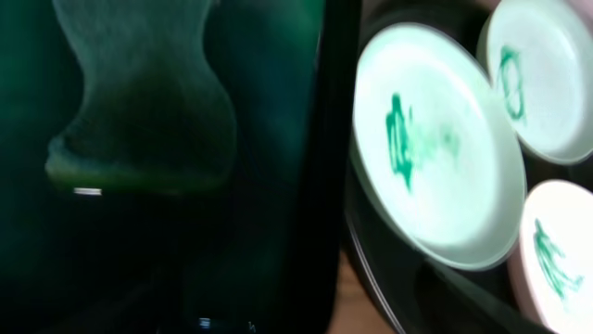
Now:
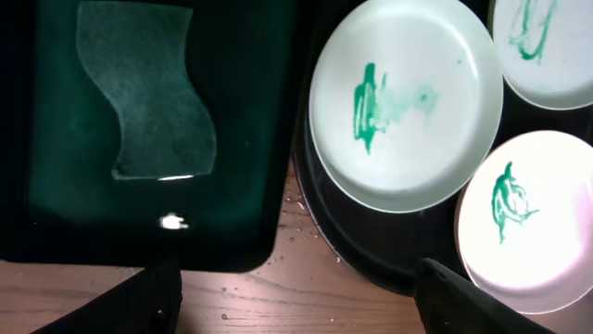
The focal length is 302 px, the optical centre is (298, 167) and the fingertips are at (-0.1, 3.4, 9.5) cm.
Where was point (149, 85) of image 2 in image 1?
[157, 32]
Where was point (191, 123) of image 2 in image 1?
[204, 101]
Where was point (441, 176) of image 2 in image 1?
[484, 229]
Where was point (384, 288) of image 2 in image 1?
out of view
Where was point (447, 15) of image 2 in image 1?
[451, 66]
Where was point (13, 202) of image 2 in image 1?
out of view
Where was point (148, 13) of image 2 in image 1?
out of view
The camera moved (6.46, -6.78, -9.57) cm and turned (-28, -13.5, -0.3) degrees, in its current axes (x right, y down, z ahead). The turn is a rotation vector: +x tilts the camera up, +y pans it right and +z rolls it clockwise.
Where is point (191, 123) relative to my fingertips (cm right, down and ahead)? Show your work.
Match in image 1: (204, 101)
Lens distortion: small
Without the rotation = (204, 101) rotated by (28, 13.5, 0.3) degrees = (266, -81)
Parallax in y = -81 - 123 = -204 px
Pixels from centre = -81 - 167 = -248 px
Depth = (focal length * move down - pixels from centre * move ahead) / parallax = (302 * (-6.78) - (-248) * (-9.57)) / (-204) = (-2047.56 - 2373.36) / (-204) = -4420.92 / (-204) = 21.7 cm
Right of the camera = (x - centre x) * depth / focal length = (191 - 298) * 21.7 / 302 = -7.7 cm
Down from the camera = (y - centre y) * depth / focal length = (123 - 167) * 21.7 / 302 = -3.2 cm
From the fingertips = (right, down, depth) - fingertips = (-7.7, -3.2, 21.7) - (-0.1, 3.4, 9.5) = (-7.6, -6.6, 12.2) cm
Would the fingertips close on that exact spot? no
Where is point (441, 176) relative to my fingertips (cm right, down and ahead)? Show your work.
Match in image 1: (484, 229)
Lens distortion: small
Without the rotation = (484, 229) rotated by (28, 13.5, 0.3) degrees = (608, 76)
Parallax in x = 608 - 441 = 167 px
Pixels from centre = 608 - 298 = 310 px
Depth = (focal length * move right - pixels from centre * move ahead) / parallax = (302 * 6.46 - 310 * (-9.57)) / 167 = (1950.92 - (-2966.7)) / 167 = 4917.62 / 167 = 29.4 cm
Right of the camera = (x - centre x) * depth / focal length = (441 - 298) * 29.4 / 302 = 13.9 cm
Down from the camera = (y - centre y) * depth / focal length = (176 - 167) * 29.4 / 302 = 0.9 cm
From the fingertips = (right, down, depth) - fingertips = (13.9, 0.9, 29.4) - (-0.1, 3.4, 9.5) = (14.0, -2.5, 19.9) cm
Would the fingertips close on that exact spot? no
